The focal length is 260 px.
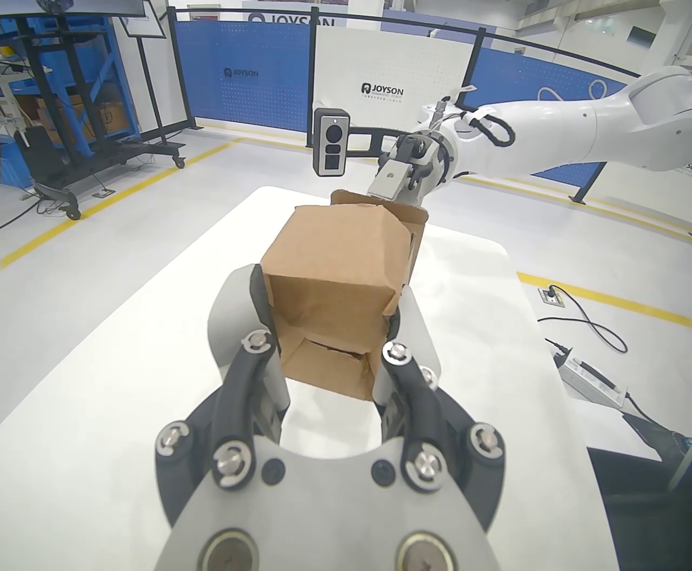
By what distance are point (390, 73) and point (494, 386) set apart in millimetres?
2808

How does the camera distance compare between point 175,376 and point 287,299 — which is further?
point 175,376

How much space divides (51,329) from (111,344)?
109.0 centimetres

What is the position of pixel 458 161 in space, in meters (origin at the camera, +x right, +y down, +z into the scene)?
(0.156, -0.157, 0.309)

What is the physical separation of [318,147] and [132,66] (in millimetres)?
3170

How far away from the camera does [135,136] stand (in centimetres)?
231.2

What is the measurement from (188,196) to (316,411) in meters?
2.016

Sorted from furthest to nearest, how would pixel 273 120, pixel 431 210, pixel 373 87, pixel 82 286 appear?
pixel 273 120, pixel 373 87, pixel 431 210, pixel 82 286

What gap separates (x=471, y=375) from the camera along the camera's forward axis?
0.325 m

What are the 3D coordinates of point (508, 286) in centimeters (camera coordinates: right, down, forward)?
(33.2, -0.7, 47.1)

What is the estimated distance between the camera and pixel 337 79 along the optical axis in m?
2.350

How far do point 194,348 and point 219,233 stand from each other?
0.808ft

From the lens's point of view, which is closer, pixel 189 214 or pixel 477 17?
pixel 189 214

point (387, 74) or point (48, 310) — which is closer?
point (48, 310)

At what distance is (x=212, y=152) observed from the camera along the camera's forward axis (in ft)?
8.200

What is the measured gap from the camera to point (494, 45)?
1.985 m

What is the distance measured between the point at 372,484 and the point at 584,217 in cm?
317.2

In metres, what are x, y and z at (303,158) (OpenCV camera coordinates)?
(-0.277, -1.331, 2.581)

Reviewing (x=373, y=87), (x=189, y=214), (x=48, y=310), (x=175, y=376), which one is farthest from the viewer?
(x=373, y=87)

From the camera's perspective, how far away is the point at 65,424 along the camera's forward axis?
22.4 centimetres

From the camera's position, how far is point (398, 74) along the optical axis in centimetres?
220.2

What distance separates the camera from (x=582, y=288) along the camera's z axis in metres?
1.453

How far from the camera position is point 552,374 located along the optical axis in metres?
0.340
